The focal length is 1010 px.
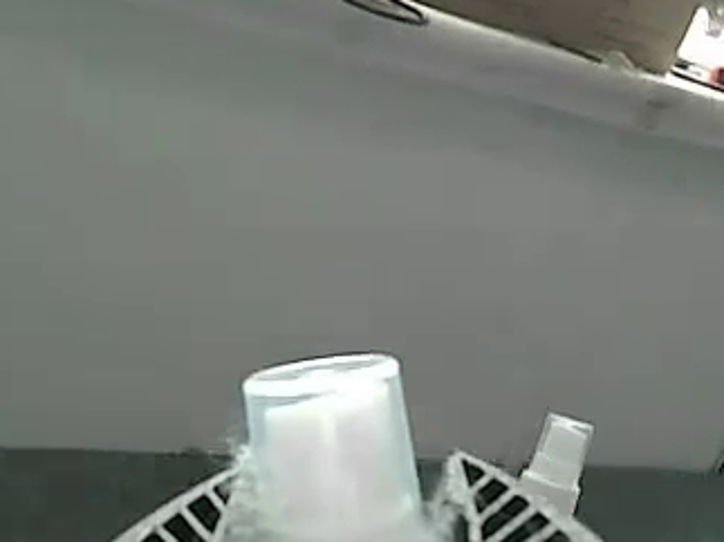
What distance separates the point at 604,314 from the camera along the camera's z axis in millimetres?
642

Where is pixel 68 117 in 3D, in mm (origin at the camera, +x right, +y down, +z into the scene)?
(-134, -70, 465)

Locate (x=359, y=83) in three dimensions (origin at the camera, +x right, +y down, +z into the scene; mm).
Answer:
(-1, -94, 517)

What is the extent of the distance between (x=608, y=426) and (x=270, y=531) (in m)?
0.593

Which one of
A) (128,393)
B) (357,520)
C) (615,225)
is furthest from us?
(615,225)

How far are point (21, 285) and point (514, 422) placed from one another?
32.0 cm

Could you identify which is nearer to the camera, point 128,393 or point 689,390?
point 128,393

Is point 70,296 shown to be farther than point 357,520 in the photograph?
Yes

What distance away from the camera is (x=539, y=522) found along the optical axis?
4.68 inches

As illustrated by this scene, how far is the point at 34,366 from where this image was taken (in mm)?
502

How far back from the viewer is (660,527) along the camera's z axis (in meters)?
0.643

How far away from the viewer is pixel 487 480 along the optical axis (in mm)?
128

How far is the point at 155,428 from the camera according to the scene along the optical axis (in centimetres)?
54.1

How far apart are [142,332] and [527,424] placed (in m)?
0.266

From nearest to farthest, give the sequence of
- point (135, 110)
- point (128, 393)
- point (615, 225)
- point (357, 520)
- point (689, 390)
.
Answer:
point (357, 520), point (135, 110), point (128, 393), point (615, 225), point (689, 390)

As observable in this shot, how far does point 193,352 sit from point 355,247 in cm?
10.4

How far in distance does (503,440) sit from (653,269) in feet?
0.469

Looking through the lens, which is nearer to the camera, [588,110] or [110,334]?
[110,334]

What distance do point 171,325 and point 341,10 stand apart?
18.0 centimetres

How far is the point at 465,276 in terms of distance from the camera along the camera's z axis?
1.927 ft

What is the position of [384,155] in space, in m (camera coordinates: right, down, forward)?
(0.012, -0.061, 0.537)

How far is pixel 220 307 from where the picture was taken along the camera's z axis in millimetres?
531

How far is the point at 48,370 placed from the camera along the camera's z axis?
1.658 ft
